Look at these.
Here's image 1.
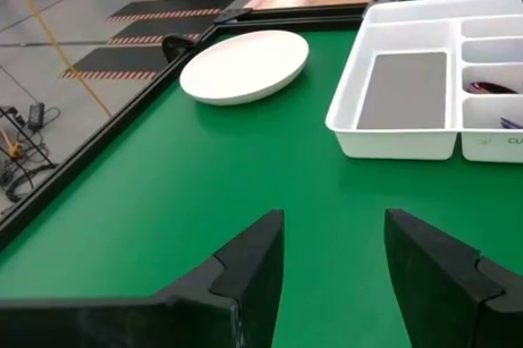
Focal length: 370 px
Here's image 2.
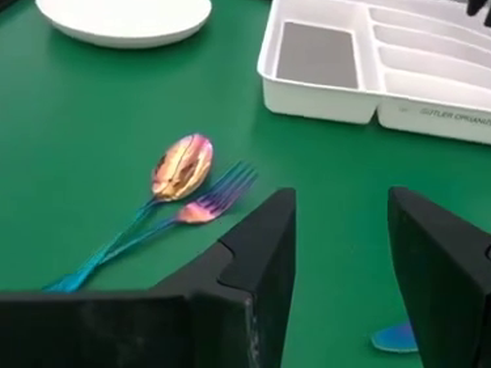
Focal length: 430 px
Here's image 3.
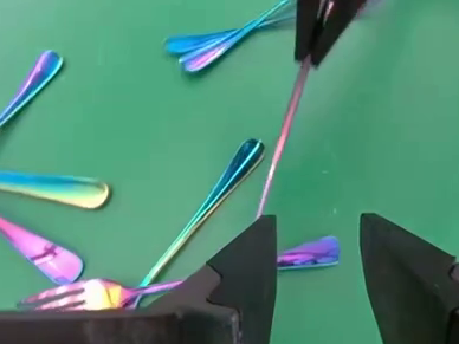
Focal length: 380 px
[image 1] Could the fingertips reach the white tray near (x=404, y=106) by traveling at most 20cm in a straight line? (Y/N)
N
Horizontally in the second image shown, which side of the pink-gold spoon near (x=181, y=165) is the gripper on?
right
